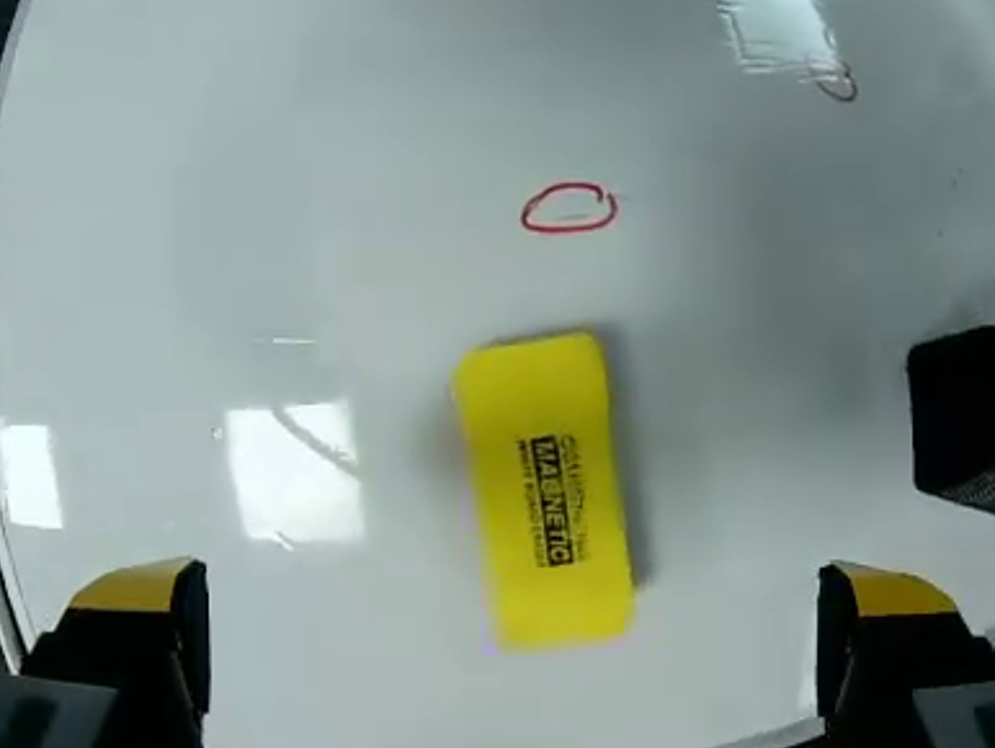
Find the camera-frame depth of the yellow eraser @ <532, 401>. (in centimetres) 17.6 cm.
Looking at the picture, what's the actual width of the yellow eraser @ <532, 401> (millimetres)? 46 mm.
